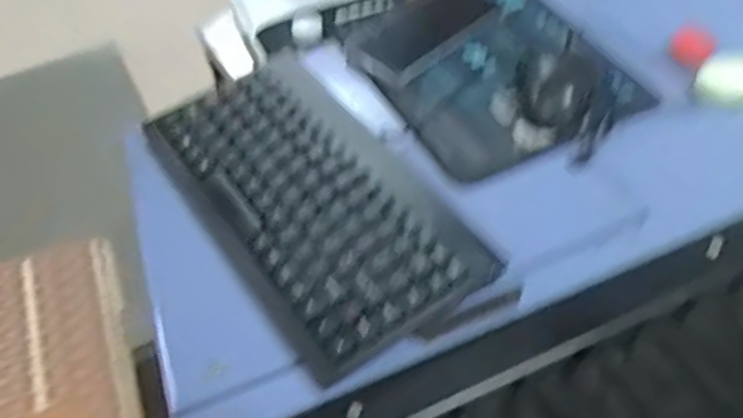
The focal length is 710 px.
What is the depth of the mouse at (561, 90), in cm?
61.1
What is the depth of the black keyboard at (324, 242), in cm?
53.6
